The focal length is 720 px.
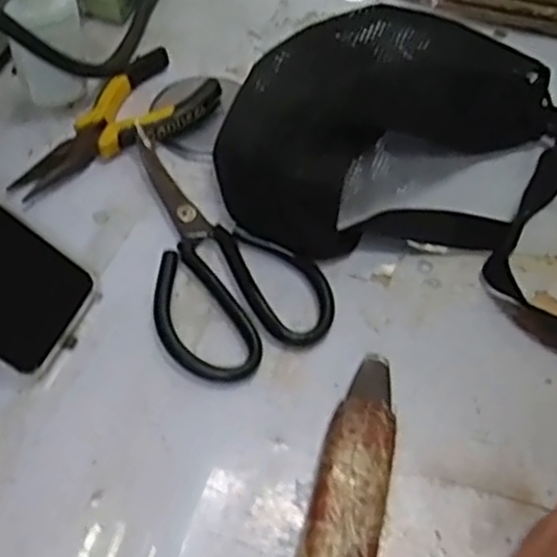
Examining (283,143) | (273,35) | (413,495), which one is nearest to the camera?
(413,495)

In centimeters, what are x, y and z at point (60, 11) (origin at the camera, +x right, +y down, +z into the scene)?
(-14.1, -17.3, 47.4)

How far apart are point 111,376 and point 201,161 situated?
0.562 ft

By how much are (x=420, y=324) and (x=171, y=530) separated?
192mm

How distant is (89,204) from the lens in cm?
46.7

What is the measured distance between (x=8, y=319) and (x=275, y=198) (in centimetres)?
16.8

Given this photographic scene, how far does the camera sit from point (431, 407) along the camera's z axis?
407mm

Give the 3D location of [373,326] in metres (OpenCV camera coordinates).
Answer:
(0.057, 0.029, 0.435)

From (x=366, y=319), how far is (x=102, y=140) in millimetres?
214

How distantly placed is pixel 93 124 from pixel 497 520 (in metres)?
0.353

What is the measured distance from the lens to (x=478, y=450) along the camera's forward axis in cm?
39.5

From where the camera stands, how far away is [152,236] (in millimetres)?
452

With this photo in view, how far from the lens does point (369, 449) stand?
1.217 feet

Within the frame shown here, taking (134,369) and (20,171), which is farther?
(20,171)

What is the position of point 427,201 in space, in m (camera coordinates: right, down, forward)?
(0.106, -0.054, 0.517)

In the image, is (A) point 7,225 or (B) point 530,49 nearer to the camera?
(A) point 7,225

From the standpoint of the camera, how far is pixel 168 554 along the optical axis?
0.347m

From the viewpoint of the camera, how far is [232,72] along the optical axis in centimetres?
54.9

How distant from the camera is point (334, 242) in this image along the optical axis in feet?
1.478

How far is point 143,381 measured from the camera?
401 mm

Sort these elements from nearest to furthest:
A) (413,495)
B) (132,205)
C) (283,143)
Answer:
(413,495) → (283,143) → (132,205)

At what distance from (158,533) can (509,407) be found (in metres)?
0.208

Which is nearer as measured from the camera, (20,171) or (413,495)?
(413,495)
